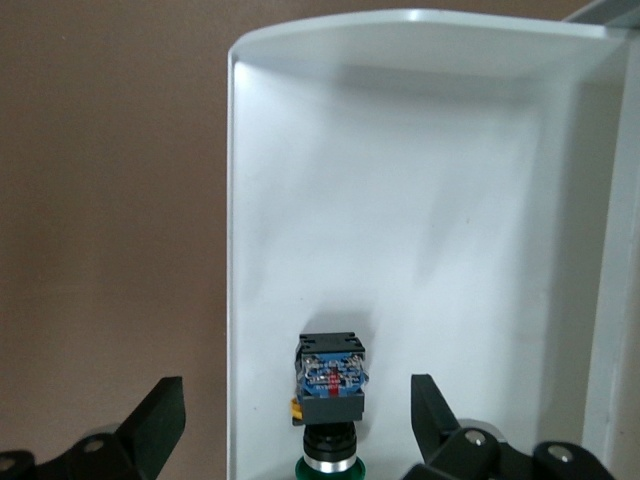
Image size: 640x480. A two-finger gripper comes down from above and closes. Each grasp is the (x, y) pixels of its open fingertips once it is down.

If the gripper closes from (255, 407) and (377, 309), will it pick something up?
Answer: Yes

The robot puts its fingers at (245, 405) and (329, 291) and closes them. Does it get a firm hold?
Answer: No

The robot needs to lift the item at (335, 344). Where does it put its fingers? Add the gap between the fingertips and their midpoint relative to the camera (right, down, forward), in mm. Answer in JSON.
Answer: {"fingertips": [[274, 371], [377, 364]], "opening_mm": 58, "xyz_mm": [2, 71, 217]}

